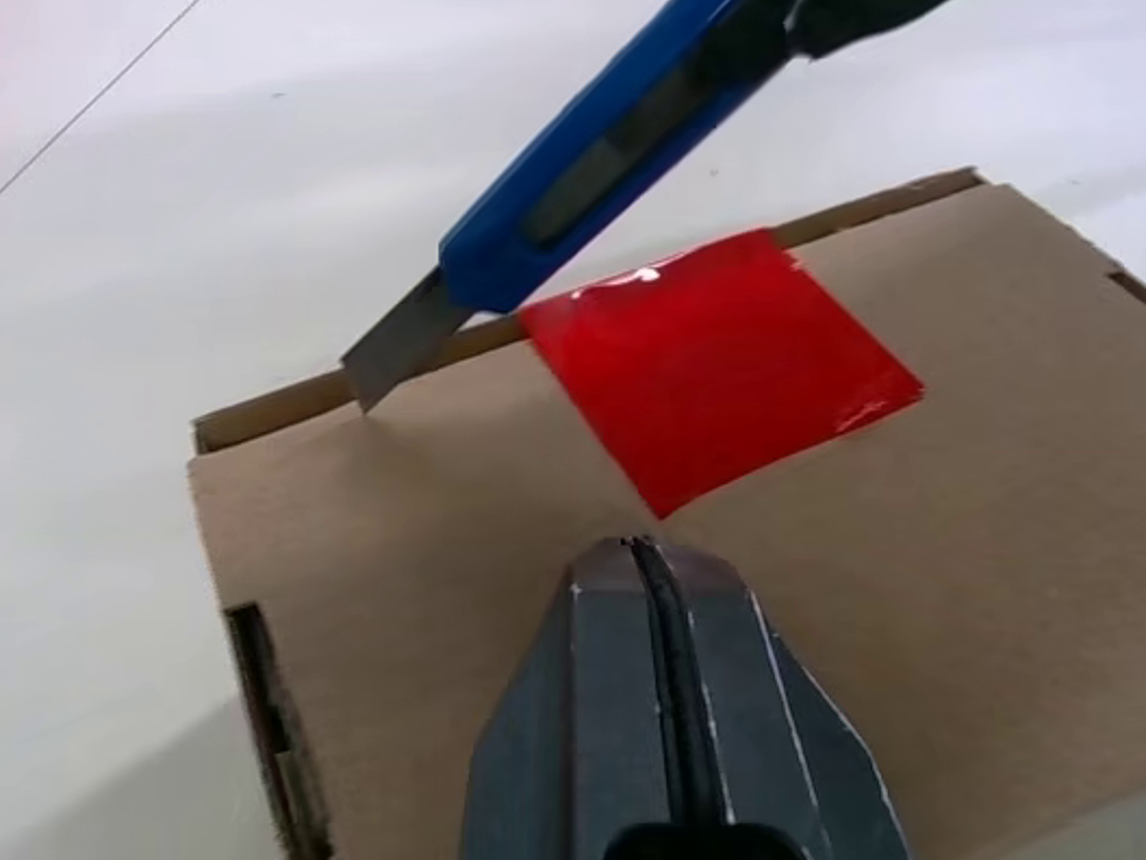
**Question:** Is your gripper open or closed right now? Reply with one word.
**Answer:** Closed

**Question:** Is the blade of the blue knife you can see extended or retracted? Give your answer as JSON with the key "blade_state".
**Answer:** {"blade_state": "extended"}

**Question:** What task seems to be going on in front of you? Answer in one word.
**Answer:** Cutting

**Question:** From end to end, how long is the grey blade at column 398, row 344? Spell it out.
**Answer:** Two centimetres

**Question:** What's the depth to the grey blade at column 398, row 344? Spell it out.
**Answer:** Thirteen centimetres

